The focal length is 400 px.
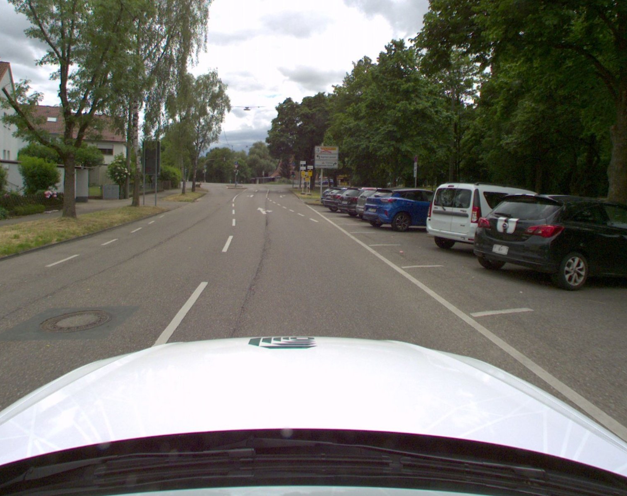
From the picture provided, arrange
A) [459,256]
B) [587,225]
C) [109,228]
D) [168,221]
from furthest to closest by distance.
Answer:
[168,221] > [109,228] > [459,256] > [587,225]

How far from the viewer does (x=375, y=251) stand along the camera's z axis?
925 cm

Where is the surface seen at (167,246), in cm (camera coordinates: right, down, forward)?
(-387, -5, 1046)

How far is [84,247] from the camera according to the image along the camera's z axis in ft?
34.7

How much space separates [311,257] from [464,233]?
137 inches

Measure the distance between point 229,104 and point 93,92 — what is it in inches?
1310

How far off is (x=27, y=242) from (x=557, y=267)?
11.6 metres

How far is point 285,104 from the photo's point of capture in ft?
184

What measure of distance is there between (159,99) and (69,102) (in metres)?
6.69

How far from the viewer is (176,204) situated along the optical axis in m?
28.7

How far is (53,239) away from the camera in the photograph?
36.3 feet

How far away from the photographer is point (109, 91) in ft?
44.0

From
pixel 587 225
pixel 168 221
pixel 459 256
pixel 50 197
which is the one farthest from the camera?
pixel 50 197

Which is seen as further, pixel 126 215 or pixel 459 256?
pixel 126 215

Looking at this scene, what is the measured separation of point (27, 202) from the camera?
17.2 meters

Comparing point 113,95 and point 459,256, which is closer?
point 459,256

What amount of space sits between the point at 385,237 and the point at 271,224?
16.6ft

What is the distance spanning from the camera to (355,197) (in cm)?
1870

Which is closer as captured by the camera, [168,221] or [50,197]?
[168,221]

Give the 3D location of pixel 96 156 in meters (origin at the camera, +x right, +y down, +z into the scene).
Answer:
(-21.40, -8.73, 36.95)

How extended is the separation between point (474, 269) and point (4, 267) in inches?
367

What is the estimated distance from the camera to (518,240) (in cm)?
702

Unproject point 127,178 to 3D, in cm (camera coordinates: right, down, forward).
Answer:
(-1498, -546, 3066)
